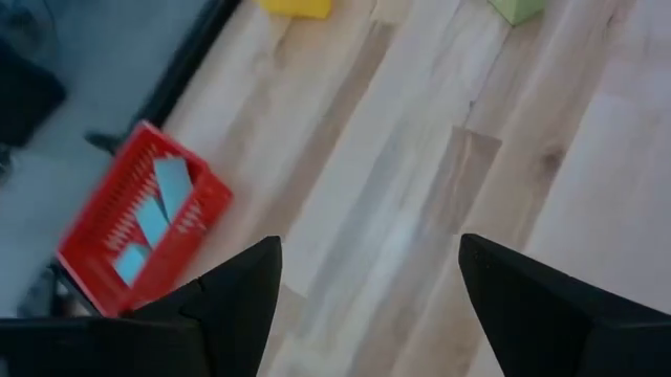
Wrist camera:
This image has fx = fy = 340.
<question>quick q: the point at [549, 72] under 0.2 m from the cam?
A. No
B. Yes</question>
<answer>A.</answer>
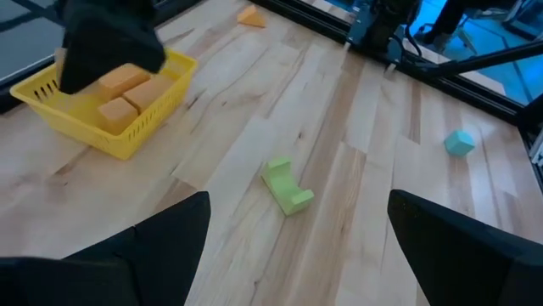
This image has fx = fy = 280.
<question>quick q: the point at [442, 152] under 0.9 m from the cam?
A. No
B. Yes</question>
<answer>B.</answer>
